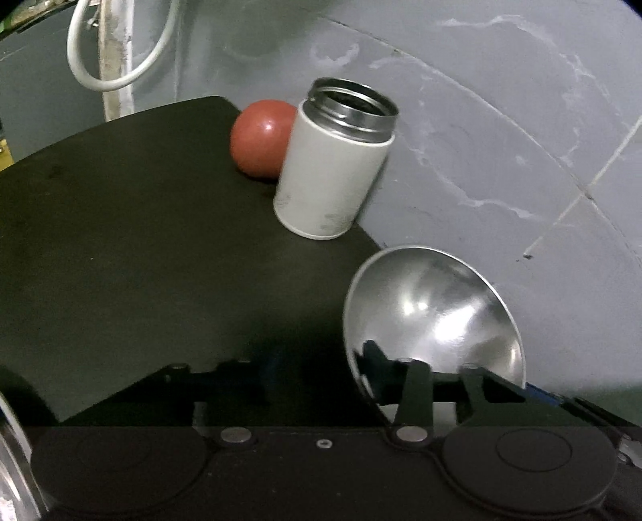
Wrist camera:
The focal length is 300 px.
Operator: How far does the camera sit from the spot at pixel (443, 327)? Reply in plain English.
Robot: The spot at pixel (443, 327) sits about 0.194m away.
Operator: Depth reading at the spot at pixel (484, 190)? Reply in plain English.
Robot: Somewhere near 0.172m.
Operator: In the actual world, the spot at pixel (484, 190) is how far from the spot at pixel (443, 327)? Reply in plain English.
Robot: Just about 0.097m.
